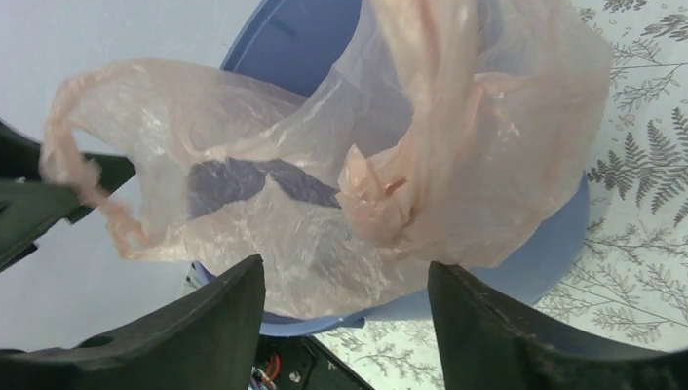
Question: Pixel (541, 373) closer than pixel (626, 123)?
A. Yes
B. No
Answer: A

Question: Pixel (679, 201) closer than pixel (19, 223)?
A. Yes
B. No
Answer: B

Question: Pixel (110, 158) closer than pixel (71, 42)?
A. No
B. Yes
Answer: B

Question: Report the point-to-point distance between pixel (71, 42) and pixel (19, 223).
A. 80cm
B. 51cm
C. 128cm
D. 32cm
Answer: B

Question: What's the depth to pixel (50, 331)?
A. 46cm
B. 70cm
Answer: B

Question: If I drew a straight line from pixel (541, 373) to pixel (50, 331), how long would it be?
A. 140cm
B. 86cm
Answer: B

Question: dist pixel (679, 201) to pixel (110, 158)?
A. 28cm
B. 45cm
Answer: B

